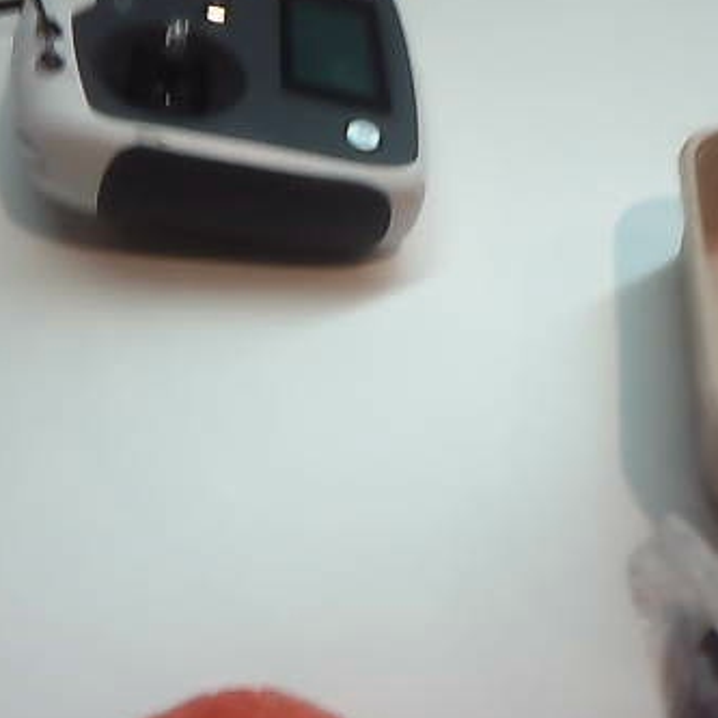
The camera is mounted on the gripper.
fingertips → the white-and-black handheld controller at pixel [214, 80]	10.9 inches.
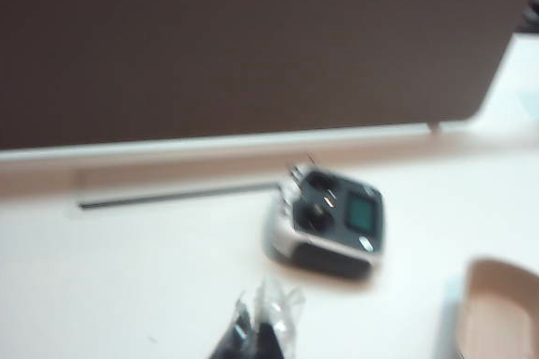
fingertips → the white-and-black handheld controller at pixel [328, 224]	17.5 inches.
